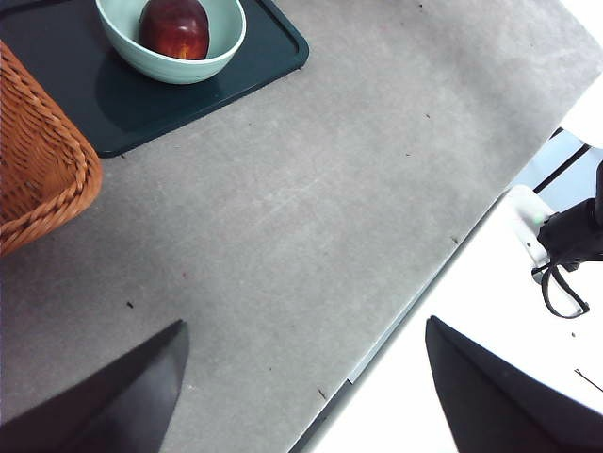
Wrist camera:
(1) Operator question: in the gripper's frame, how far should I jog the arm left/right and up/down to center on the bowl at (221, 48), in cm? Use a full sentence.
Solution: The in-plane displacement from the gripper axis to the bowl at (221, 48) amounts to 8.0 cm to the left and 8.6 cm up.
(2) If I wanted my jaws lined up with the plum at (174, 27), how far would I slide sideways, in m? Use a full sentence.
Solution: The TCP must translate sideways to align with the plum at (174, 27), by 0.110 m to the left.
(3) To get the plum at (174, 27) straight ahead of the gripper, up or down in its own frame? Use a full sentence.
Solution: In the gripper's frame, the vertical direction toward the plum at (174, 27) is up.
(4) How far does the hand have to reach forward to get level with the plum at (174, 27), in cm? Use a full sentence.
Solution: The approach depth from the fingertips to the plum at (174, 27) is about 28.1 cm.
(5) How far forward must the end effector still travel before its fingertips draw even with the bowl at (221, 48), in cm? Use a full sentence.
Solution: The axial distance from the jaws to the bowl at (221, 48) is 32.0 cm.
